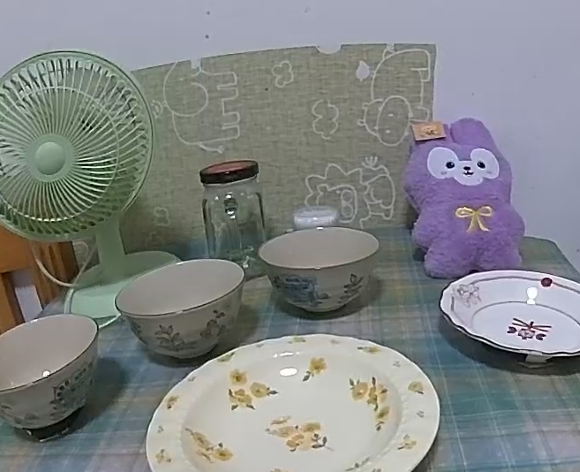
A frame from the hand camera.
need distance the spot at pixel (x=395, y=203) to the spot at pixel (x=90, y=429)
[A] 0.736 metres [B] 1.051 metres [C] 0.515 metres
[C] 0.515 metres
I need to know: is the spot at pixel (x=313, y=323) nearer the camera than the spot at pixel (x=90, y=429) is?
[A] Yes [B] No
[B] No
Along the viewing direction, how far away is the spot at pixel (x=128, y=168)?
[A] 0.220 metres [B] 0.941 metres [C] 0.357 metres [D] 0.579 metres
[D] 0.579 metres
